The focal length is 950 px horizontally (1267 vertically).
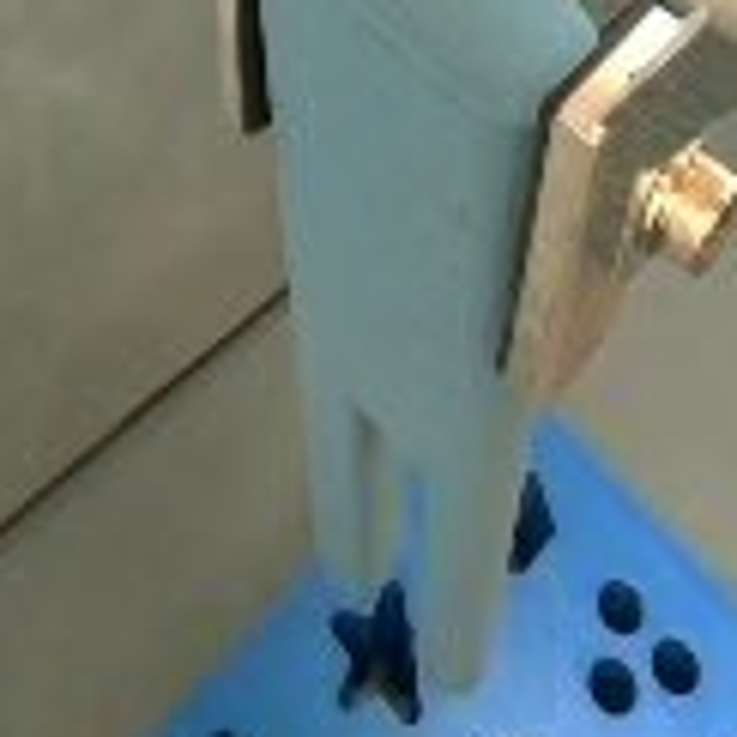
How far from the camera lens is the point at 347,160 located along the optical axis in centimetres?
15.2

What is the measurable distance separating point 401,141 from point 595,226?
0.030 meters

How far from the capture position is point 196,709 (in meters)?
0.353

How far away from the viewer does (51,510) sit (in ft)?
1.465

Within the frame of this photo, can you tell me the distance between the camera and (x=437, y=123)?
13.0 centimetres

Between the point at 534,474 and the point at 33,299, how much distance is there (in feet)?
0.781

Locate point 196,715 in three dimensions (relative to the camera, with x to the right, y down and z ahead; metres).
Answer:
(-0.065, 0.098, 0.351)

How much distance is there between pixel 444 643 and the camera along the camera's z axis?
0.757 ft

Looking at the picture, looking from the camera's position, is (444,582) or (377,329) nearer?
(377,329)

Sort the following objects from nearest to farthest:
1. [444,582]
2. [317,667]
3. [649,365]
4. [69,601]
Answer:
[444,582], [317,667], [69,601], [649,365]

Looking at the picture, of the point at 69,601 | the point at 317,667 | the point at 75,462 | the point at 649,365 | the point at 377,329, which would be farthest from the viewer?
the point at 649,365

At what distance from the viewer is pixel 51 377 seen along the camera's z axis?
445 mm

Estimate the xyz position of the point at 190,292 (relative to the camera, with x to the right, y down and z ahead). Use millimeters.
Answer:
(-91, -29, 484)

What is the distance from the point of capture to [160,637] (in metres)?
0.418

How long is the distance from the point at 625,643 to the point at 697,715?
0.108 feet

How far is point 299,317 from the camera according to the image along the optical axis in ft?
0.635

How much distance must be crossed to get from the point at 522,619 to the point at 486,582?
176 mm

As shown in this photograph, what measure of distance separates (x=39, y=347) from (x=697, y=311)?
345 millimetres

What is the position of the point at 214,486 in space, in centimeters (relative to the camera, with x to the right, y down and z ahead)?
(-7.5, 4.3, 45.7)

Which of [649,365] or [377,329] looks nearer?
[377,329]

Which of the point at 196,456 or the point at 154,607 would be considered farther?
the point at 196,456

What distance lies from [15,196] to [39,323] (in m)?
0.045

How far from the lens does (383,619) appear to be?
15.63 inches
